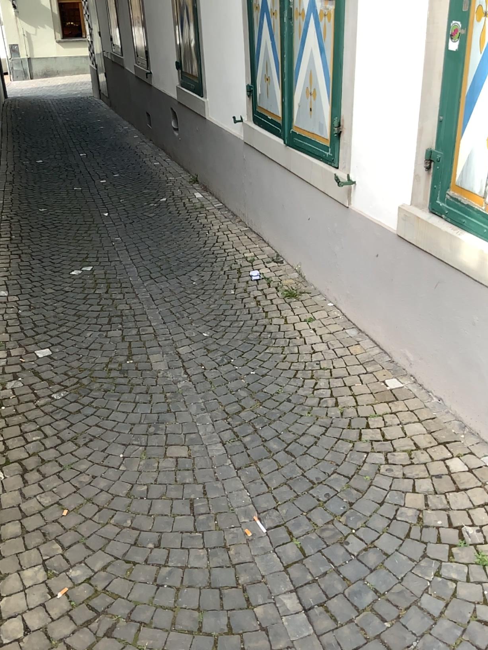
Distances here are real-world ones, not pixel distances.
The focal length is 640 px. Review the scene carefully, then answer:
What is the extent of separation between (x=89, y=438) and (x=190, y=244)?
2.50 metres

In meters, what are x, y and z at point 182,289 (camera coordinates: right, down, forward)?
(-0.41, -0.24, 4.26)

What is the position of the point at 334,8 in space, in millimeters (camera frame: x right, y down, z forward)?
(452, -1580, 3133)

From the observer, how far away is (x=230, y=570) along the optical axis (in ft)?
6.96

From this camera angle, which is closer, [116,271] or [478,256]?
[478,256]

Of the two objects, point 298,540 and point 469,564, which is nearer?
point 469,564

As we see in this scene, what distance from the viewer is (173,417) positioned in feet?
9.60

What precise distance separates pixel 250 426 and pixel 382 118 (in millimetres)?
1548

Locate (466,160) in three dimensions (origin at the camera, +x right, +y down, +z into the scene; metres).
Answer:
(0.85, -0.63, 2.42)

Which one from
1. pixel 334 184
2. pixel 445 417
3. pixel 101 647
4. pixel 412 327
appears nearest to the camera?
pixel 101 647

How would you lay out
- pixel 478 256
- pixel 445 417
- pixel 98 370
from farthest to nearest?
pixel 98 370 > pixel 445 417 > pixel 478 256

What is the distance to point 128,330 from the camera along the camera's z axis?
12.2 ft

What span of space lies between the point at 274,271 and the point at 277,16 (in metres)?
1.61

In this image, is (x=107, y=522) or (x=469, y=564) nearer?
(x=469, y=564)

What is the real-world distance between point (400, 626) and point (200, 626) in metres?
0.60

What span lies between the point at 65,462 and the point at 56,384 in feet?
2.13

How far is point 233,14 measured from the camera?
4714 millimetres

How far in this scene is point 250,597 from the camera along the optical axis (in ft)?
6.65

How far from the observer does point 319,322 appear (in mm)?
3667

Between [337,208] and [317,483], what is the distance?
1692 mm

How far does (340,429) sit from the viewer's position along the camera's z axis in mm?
2767

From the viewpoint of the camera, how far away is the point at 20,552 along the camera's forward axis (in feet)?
7.06

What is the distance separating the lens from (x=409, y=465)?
8.24 feet
